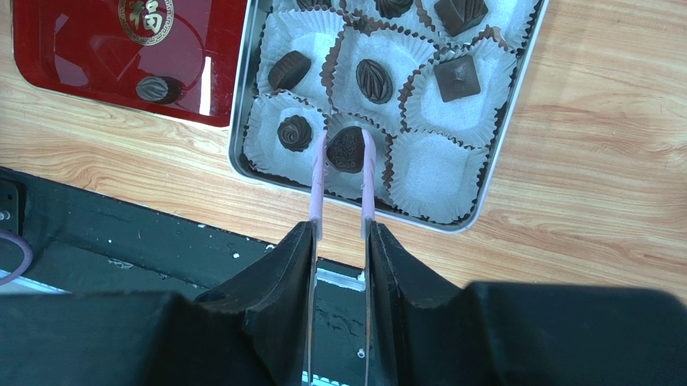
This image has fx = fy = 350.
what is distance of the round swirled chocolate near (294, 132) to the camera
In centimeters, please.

~27cm

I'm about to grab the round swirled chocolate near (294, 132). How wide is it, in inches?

~1in

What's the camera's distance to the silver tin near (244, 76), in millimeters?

~248mm

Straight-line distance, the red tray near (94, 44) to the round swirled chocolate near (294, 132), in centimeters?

~22cm

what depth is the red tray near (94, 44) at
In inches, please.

~12in

